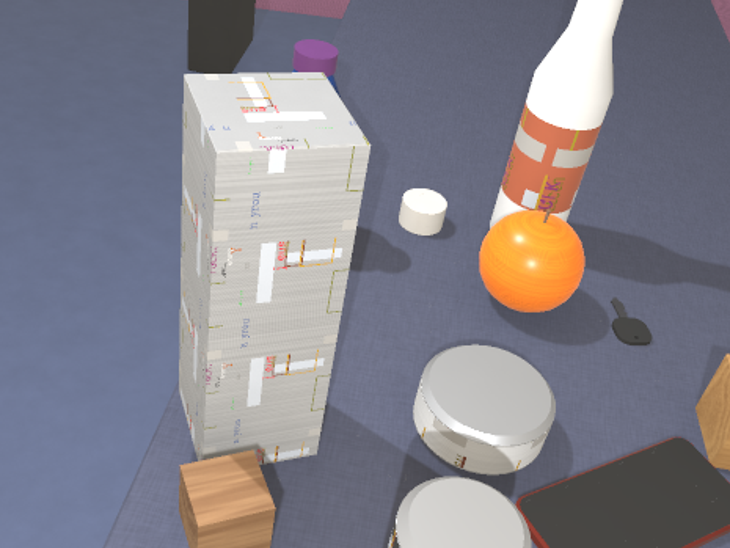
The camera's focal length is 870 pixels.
- In this picture, how far from the camera is the phone at x=631, y=515 in millimeters? Reply in plain English.
- Depth: 500 mm.
- Is the point at x=101, y=187 or is the point at x=214, y=429 the farther one from the camera? Reply in plain English.
- Looks like the point at x=101, y=187.
- Next, the distance between the phone at x=631, y=515 and the point at x=101, y=187. In millimeters, please. Reply in plain English.
- ~1906 mm
- Not the pixel distance, the real one: how far is the point at x=99, y=366 from the point at x=234, y=539 in millimeters? Reply in plain English.
- Roughly 1361 mm in a straight line.
- What's the camera depth reading for the point at x=165, y=377 in millimeters? Reply in plain English.
- About 1719 mm.
- Where along the depth axis is the point at x=101, y=66, counting from the camera in millimeters? Reply in plain English.
- 2673 mm or so.
